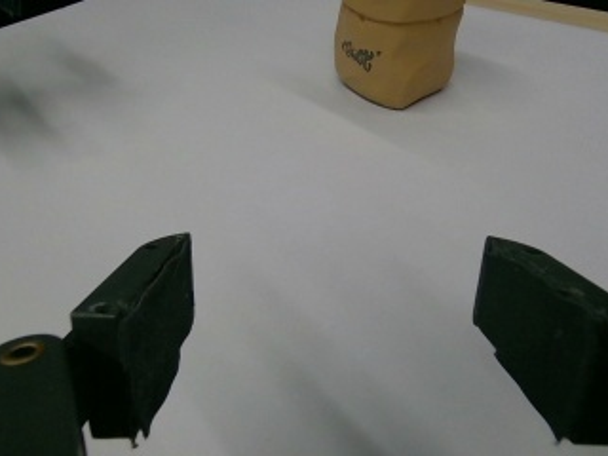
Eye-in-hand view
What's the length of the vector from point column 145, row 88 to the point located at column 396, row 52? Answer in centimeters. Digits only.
21.1
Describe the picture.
Two dark gripper fingers are open over a white surface, with a tan pot-like object bearing a dark ornate mark standing near the top edge.
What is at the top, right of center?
It is a tan, pouch-like container with a folded-looking rim and a small dark decorative print.
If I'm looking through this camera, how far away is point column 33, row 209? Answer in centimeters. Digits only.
25.3
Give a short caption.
Open gripper facing a tan container
